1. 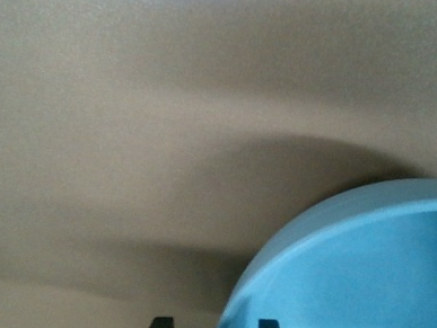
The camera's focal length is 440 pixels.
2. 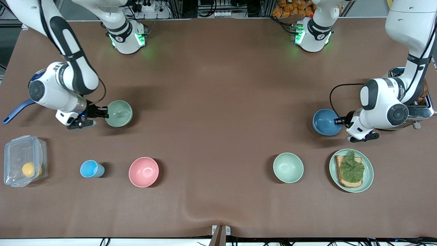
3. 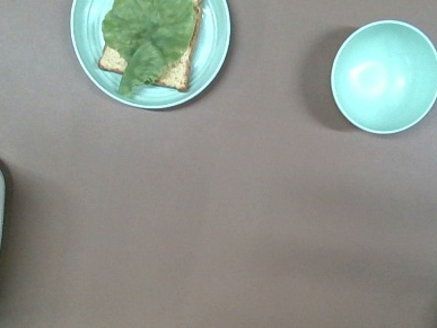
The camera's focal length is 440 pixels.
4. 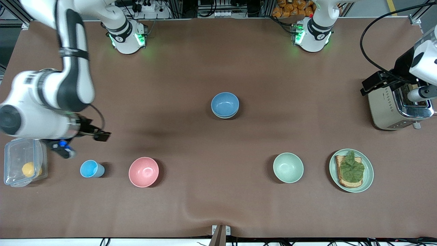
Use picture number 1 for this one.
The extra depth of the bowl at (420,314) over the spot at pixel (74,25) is 23 mm.
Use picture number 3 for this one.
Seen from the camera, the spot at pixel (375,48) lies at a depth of 560 mm.
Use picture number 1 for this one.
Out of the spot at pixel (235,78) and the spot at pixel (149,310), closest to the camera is the spot at pixel (235,78).
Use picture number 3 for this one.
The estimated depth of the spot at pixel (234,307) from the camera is 619 mm.
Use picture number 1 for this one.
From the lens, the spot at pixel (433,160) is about 159 mm away.
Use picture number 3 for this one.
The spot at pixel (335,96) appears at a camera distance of 535 mm.
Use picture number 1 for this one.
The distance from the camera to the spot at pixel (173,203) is 176 mm.
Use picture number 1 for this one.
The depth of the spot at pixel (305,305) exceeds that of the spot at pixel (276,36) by 33 mm.
